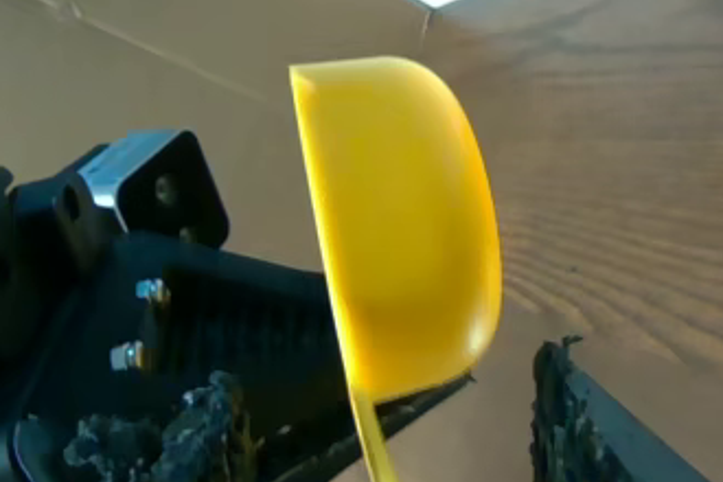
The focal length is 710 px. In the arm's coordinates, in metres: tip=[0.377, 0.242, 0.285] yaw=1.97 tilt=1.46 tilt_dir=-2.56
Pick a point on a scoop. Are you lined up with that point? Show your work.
Scoop: at (399, 182)
Where the gripper would land, going straight down: below the image
Gap right in the image ≈ 0.012 m
Gap up in the image ≈ 0.044 m
Image right, in the arm's axes = (cos(yaw), sin(yaw)) = (cos(1.97), sin(1.97)) = (-0.389, 0.921)
Image up, in the arm's axes = (-sin(yaw), cos(yaw)) = (-0.921, -0.389)
Move = gap right * image right + gap up * image up = 0.012 * (-0.389, 0.921) + 0.044 * (-0.921, -0.389) = (-0.045, -0.006) m
New position = tip + move = (0.377, 0.242) + (-0.045, -0.006) = (0.332, 0.236) m
Distance to move = sqrt((-0.045)^2 + (-0.006)^2) = 0.045 m
Lined up (within 0.02 m)? 0.045 >= 0.02, so no
